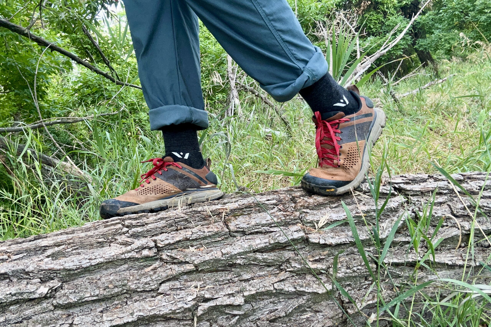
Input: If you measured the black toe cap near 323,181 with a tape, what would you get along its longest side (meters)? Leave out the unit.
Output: 0.109
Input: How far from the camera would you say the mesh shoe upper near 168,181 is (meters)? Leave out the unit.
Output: 1.042
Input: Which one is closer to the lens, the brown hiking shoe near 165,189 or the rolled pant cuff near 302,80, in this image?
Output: rolled pant cuff
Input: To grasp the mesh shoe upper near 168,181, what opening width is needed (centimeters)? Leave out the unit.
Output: 9.3
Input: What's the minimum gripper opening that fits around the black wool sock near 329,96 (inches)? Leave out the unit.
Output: 3.2
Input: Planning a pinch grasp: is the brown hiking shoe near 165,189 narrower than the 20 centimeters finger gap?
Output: yes
